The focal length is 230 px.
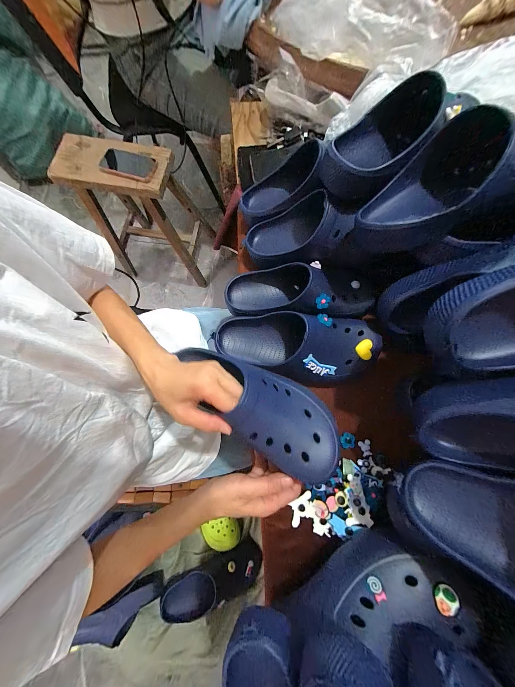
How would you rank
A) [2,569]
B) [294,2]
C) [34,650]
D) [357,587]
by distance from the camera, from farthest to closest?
[294,2]
[357,587]
[34,650]
[2,569]

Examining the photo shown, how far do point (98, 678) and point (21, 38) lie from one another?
8.769 ft

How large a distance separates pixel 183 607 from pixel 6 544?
76.4 cm

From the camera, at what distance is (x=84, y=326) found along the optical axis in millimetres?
250

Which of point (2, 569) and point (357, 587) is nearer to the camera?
point (2, 569)

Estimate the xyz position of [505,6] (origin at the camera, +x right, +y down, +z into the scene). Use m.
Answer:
(0.574, -0.780, 0.522)

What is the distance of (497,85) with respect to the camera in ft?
1.066

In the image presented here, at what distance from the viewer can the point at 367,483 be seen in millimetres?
369

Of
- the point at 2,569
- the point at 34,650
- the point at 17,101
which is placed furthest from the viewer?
the point at 17,101

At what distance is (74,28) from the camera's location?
5.179 ft

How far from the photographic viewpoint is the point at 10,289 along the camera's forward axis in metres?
0.193

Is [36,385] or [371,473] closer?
[36,385]

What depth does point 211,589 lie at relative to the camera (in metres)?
0.672

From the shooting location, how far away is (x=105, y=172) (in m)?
0.693

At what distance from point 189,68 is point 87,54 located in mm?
1764

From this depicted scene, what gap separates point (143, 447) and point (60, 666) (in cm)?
139.1

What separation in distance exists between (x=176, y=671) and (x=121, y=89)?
1.900 metres

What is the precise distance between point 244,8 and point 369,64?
1.058ft

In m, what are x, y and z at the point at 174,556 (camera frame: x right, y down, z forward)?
(-0.292, 0.751, 0.795)

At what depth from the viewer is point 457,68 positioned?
1.179ft

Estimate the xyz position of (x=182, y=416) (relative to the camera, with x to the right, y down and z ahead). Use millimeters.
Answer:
(-85, 83, 256)

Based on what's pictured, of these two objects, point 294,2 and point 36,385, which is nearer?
point 36,385

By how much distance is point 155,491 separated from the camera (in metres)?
0.545
